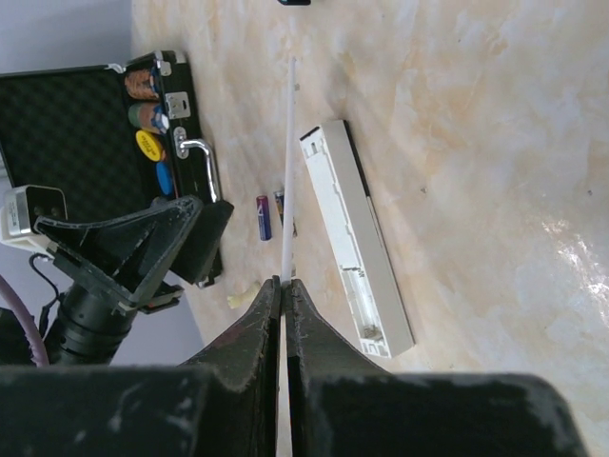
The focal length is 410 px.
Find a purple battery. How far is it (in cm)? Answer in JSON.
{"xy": [264, 213], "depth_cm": 39.2}
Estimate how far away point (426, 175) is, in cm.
21.9
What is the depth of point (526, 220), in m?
0.177
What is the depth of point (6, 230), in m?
0.329
